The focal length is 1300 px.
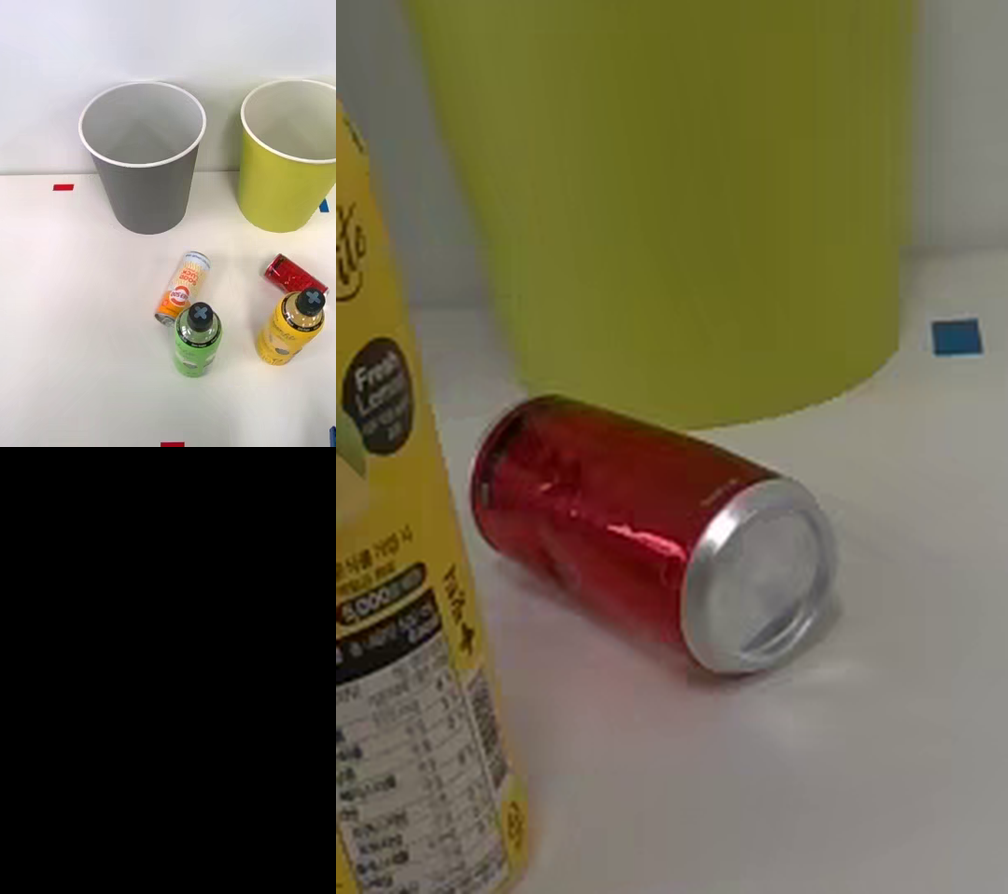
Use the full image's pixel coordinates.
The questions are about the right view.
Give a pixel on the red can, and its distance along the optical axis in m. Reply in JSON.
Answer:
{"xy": [648, 531], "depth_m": 0.329}

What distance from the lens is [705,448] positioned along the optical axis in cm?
35.1

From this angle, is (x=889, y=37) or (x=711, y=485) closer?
(x=711, y=485)

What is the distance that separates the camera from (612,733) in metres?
0.32

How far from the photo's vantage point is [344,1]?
60.3cm

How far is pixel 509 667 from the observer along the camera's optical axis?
35.8 centimetres

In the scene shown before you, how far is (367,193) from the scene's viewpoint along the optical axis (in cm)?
22.2

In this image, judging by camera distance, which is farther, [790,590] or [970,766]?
[790,590]

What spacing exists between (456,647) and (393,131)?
1.402 ft

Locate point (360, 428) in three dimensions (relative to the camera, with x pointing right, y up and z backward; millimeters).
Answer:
(-52, 2, -221)

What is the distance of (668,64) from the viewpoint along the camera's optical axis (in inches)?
16.80

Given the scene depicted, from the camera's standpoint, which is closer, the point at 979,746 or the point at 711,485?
the point at 979,746

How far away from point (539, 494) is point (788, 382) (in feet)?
0.48

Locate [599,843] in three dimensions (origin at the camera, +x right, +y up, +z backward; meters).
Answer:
(-0.017, -0.090, -0.286)

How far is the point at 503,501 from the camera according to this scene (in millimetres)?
379

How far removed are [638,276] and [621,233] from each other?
0.02 metres

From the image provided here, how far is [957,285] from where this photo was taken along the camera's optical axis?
589 millimetres

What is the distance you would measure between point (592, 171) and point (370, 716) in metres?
0.25
